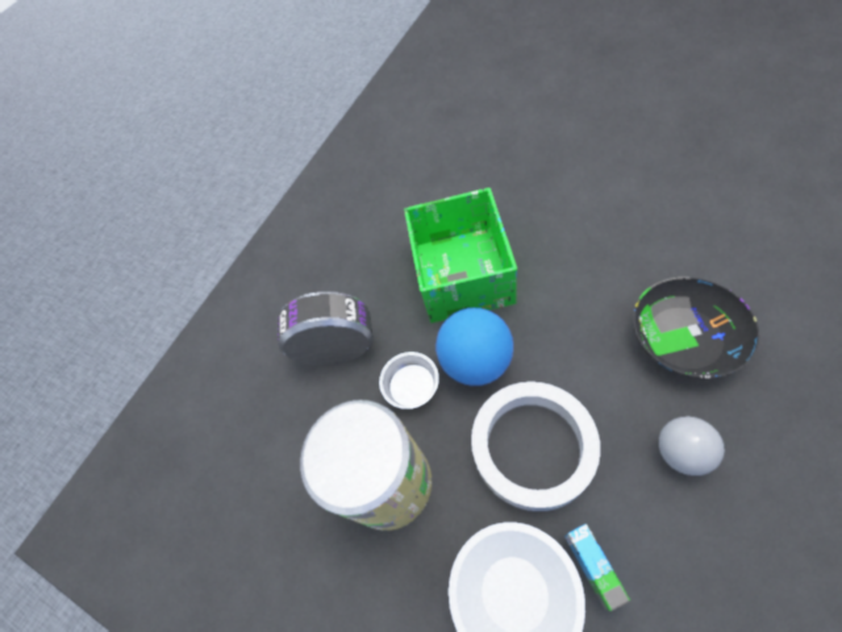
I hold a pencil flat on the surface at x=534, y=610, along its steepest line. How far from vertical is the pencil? approximately 90°
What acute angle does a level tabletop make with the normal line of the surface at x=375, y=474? approximately 90°
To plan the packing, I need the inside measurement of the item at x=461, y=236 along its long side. approximately 9.7cm
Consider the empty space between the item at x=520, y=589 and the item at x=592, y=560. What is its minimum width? approximately 1.3cm
